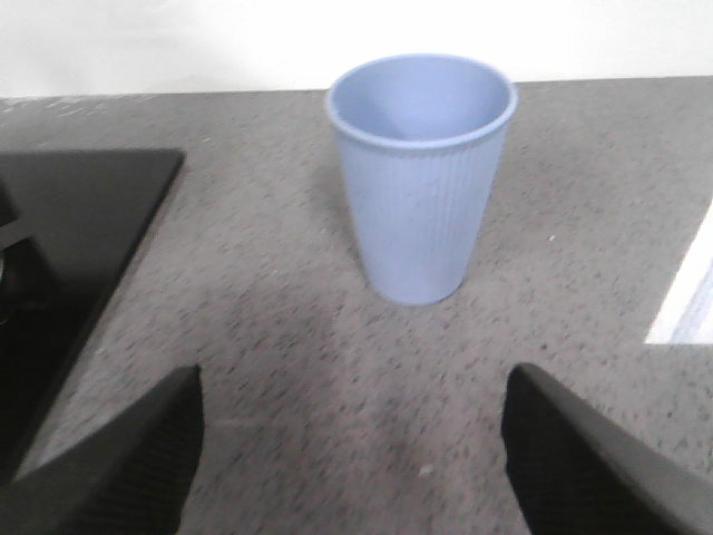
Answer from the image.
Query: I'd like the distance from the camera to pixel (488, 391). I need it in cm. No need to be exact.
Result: 25 centimetres.
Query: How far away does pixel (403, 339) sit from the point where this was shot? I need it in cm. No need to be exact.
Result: 28 centimetres.
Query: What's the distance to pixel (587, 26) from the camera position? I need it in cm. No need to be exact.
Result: 44 centimetres.
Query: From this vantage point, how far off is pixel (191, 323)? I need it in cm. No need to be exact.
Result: 30 centimetres.
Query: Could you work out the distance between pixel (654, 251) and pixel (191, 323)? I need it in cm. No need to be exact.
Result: 26 centimetres.
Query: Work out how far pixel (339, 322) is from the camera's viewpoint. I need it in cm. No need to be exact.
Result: 29 centimetres.
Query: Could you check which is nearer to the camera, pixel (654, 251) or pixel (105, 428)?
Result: Pixel (105, 428).
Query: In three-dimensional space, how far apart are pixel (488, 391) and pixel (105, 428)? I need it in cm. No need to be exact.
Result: 20 centimetres.
